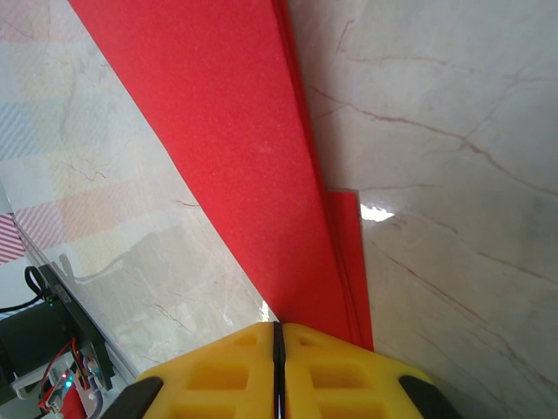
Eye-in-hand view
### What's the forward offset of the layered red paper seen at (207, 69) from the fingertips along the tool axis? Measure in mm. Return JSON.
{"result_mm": 14}

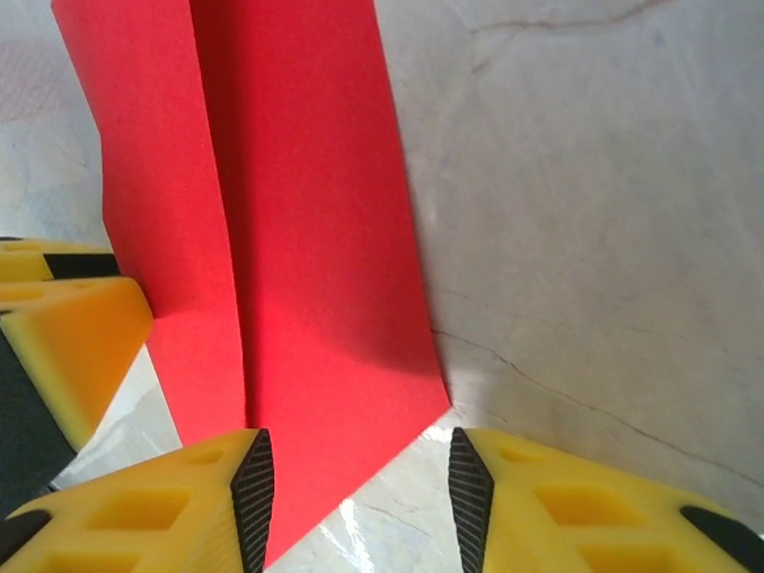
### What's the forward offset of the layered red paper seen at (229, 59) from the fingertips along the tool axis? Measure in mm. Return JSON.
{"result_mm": 36}

